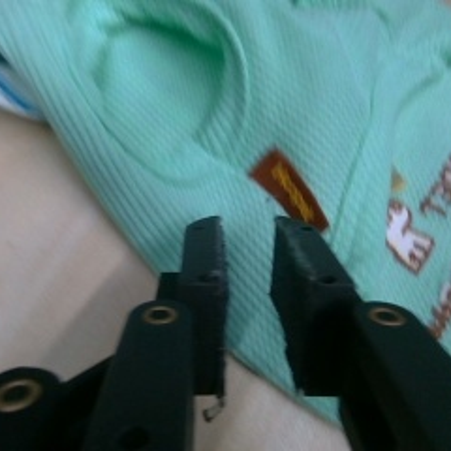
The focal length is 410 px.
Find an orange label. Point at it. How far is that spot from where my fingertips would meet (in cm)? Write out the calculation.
Where the fingertips would meet: at (247, 252), depth ≈ 11.4 cm
Orange label: at (290, 188), depth ≈ 11.8 cm
Forward = object depth − fingertip depth = 11.8 − 11.4 = 0.4 cm
Right of the fingertips ≈ 1.3 cm
Down from the fingertips ≈ -1.8 cm
Straight-line distance = √(forward² + right² + down²) = √(0.4² + 1.3² + (-1.8)²) = 2.3 cm
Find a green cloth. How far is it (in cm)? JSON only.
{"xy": [378, 113], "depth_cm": 14.3}
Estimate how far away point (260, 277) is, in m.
0.108
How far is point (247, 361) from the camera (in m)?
0.103
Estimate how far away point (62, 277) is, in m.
0.120
